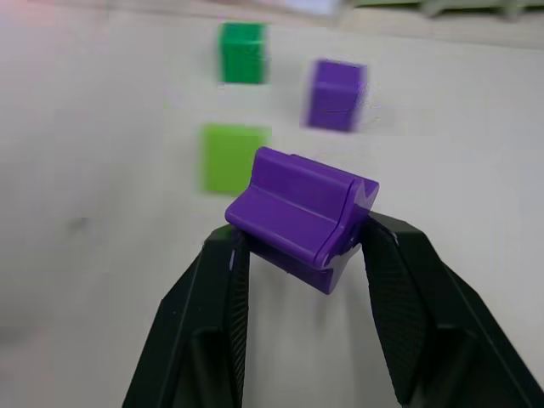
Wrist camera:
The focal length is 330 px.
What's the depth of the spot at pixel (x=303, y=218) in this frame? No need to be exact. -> 8 cm
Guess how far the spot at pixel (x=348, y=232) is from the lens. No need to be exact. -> 8 cm
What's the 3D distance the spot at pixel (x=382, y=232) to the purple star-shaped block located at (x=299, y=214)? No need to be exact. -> 2 cm
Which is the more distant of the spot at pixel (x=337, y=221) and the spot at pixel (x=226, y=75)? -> the spot at pixel (x=226, y=75)
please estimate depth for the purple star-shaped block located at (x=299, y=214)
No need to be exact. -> 8 cm
